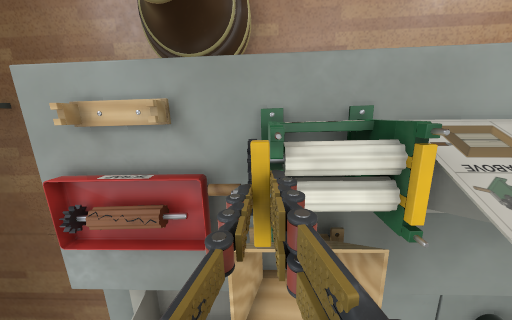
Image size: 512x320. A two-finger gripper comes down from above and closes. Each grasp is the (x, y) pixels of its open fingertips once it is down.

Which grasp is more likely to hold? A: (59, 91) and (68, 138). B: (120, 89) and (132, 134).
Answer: B

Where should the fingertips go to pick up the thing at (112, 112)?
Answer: [[117, 94], [123, 131]]

